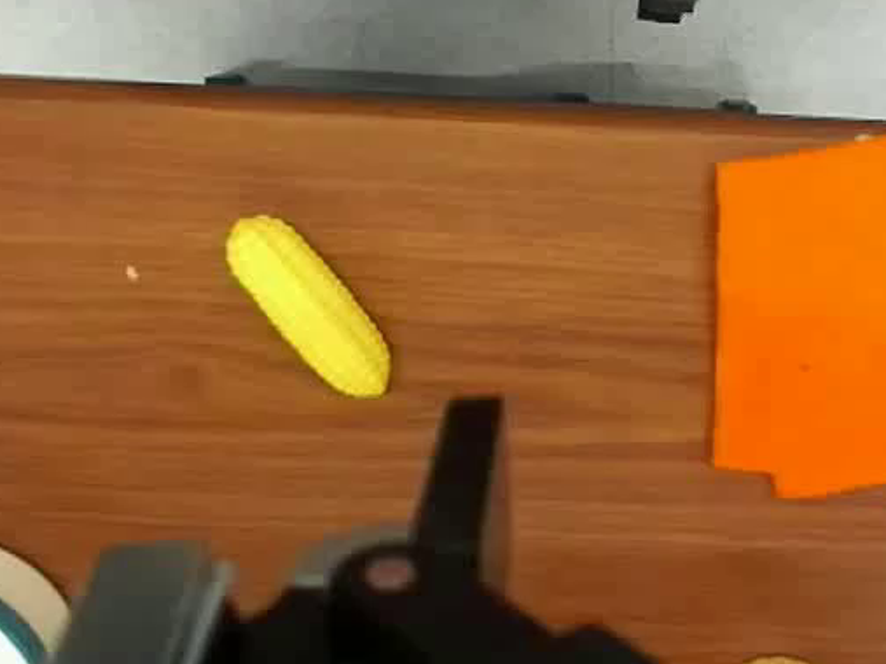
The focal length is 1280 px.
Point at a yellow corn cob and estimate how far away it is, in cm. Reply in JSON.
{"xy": [285, 273], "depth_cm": 52.3}
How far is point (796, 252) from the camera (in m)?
0.546
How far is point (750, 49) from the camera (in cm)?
124.7
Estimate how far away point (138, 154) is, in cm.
53.7
